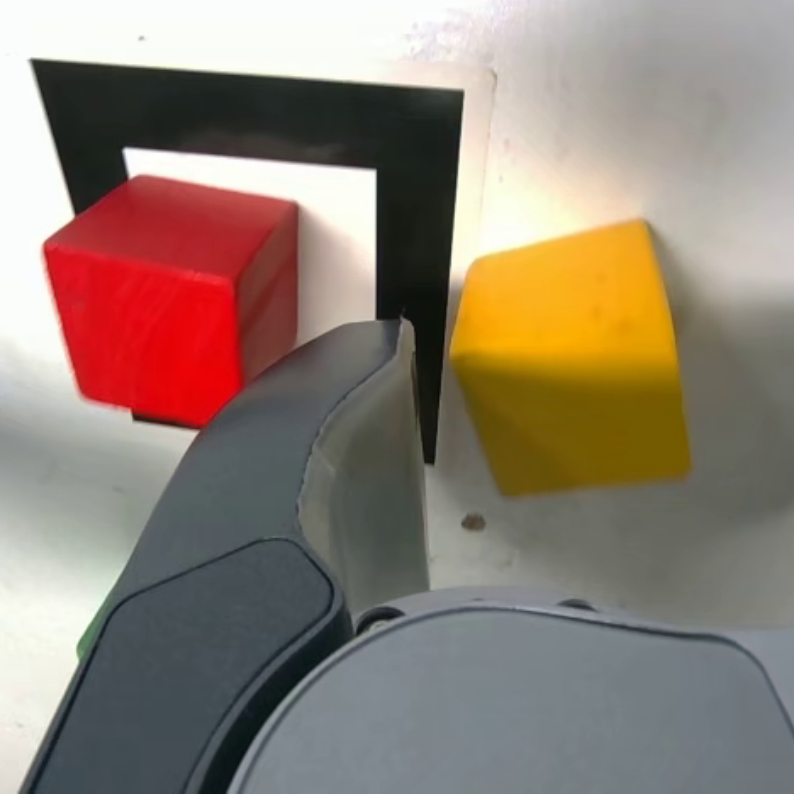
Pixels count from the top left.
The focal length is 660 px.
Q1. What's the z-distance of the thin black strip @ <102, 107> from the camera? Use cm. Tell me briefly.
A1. In camera coordinates, the thin black strip @ <102, 107> has a depth of 15.0 cm.

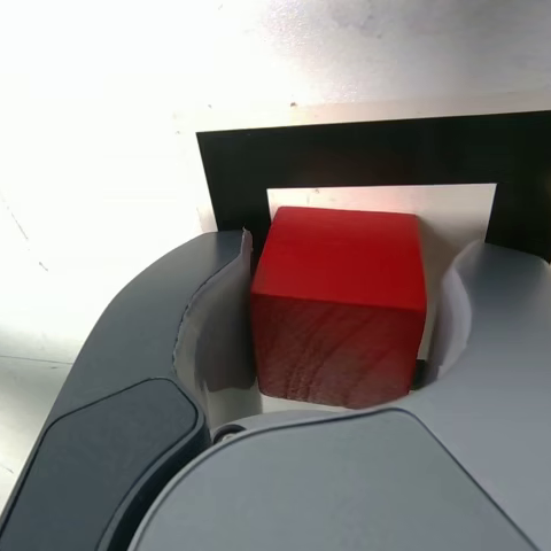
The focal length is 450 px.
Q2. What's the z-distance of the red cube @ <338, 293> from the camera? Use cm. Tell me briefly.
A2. In camera coordinates, the red cube @ <338, 293> has a depth of 10.3 cm.

